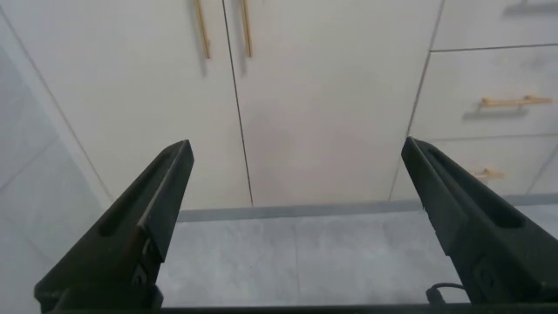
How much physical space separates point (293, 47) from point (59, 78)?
50.0 cm

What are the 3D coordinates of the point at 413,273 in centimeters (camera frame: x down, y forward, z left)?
(31.6, 79.2, -38.6)

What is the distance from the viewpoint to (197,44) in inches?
22.37

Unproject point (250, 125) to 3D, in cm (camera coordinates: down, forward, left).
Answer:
(-8.6, 68.6, 6.2)

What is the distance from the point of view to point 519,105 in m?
0.675

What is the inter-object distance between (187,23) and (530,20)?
67.7cm

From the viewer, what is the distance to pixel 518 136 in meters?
0.733

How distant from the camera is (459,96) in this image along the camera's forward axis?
2.148ft

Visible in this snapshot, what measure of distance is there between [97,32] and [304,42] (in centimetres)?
40.5

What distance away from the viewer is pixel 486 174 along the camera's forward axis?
80.3cm

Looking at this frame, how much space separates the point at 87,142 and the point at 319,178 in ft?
1.979

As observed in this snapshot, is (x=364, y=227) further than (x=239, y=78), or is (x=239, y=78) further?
(x=364, y=227)

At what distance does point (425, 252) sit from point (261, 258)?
1.607 ft

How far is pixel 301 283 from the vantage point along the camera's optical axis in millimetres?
789

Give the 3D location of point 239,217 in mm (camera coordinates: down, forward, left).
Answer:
(192, 966, 126)

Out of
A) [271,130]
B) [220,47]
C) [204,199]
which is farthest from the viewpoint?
[204,199]

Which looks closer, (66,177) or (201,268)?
(66,177)

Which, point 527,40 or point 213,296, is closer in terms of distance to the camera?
point 527,40

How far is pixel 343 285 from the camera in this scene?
30.50 inches

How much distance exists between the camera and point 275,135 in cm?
70.5

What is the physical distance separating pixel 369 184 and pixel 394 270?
253 mm

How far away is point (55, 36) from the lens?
0.552 metres

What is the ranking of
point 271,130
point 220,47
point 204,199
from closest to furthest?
point 220,47
point 271,130
point 204,199
